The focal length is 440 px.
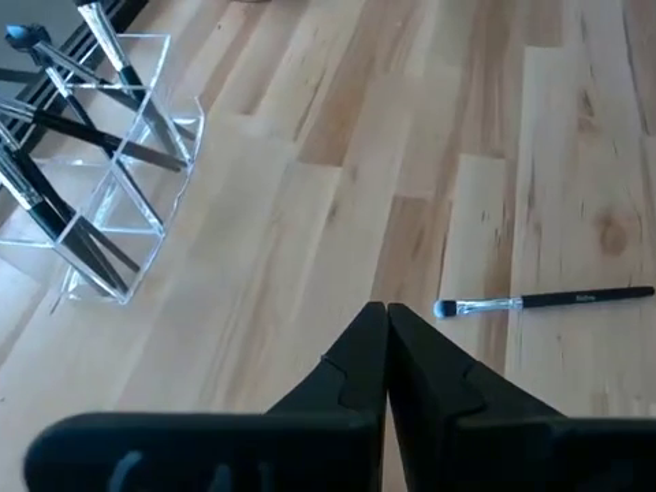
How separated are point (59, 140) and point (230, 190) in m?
0.177

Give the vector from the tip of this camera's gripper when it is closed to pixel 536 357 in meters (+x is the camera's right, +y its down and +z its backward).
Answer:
(0.107, 0.045, -0.145)

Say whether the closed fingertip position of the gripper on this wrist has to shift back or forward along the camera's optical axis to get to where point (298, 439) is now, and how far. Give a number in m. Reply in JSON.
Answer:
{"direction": "back", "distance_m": 0.074}

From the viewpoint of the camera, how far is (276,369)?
27.0 cm

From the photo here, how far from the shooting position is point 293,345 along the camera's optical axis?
10.87 inches

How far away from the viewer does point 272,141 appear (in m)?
0.371

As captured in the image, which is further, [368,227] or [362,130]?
[362,130]

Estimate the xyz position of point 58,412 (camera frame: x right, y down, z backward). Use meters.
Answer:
(-0.162, 0.100, -0.272)

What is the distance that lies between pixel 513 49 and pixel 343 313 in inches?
11.77

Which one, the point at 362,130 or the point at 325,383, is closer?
the point at 325,383

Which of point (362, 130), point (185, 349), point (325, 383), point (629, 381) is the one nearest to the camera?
point (325, 383)

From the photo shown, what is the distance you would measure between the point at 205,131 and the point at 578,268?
12.17 inches

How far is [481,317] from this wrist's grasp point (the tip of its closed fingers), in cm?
18.2

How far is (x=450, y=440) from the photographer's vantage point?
0.198 feet

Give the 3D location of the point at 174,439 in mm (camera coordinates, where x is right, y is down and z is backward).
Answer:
(-12, 15, -35)

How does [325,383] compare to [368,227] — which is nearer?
[325,383]

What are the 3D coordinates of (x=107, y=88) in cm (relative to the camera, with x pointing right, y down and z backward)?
(-15.4, -11.1, -31.8)

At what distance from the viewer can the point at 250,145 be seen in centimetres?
37.1

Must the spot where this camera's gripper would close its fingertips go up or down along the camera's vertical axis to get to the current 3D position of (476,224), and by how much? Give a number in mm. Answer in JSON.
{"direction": "up", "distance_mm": 35}

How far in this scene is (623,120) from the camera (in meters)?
0.340

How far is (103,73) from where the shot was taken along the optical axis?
443mm

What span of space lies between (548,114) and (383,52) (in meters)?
0.162

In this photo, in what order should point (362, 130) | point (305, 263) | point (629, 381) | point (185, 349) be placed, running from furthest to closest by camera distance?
point (362, 130) > point (305, 263) > point (185, 349) > point (629, 381)

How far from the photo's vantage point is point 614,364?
0.246 m

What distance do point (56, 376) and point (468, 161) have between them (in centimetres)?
31.8

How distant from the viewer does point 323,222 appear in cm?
32.2

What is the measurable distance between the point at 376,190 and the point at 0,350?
276 mm
